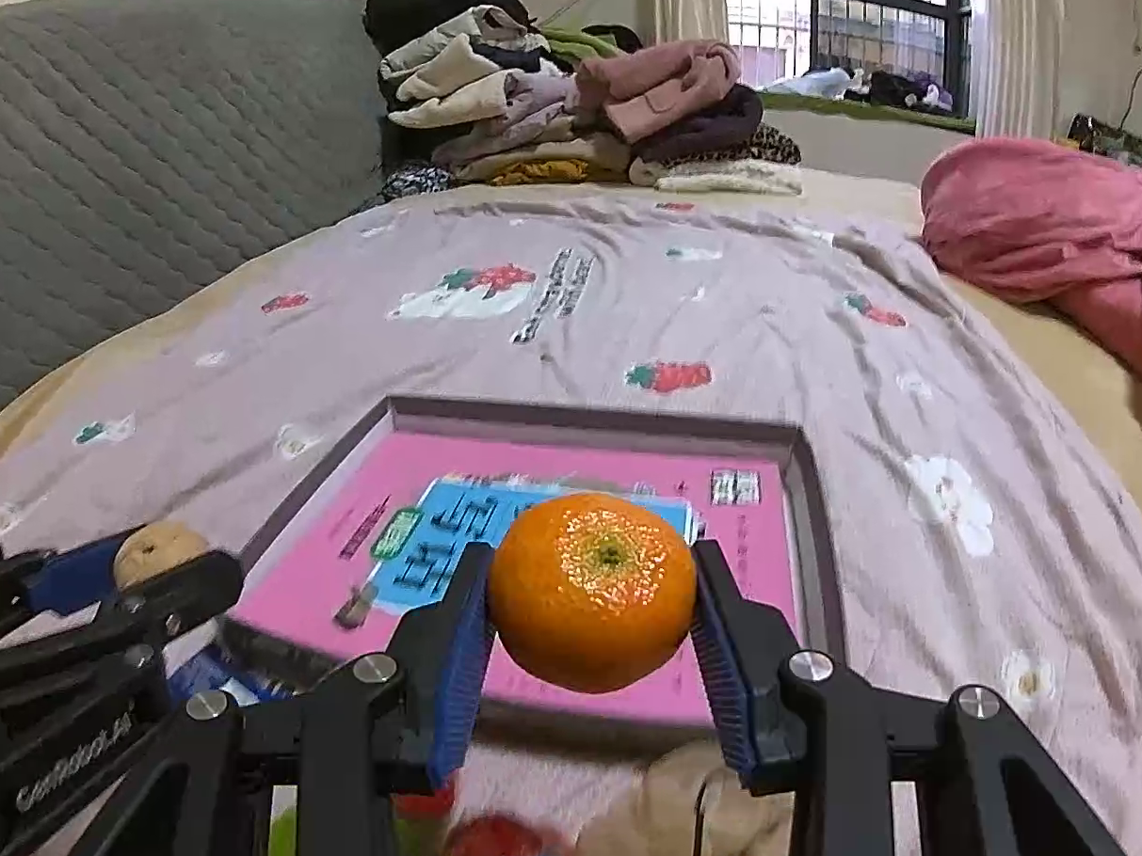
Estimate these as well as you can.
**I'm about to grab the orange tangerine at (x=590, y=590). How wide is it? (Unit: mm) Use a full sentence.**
A gripper closing on the orange tangerine at (x=590, y=590) needs an opening of about 37 mm.

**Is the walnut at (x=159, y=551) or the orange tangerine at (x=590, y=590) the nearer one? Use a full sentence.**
Of the two, the walnut at (x=159, y=551) and the orange tangerine at (x=590, y=590), the one nearest the camera is the orange tangerine.

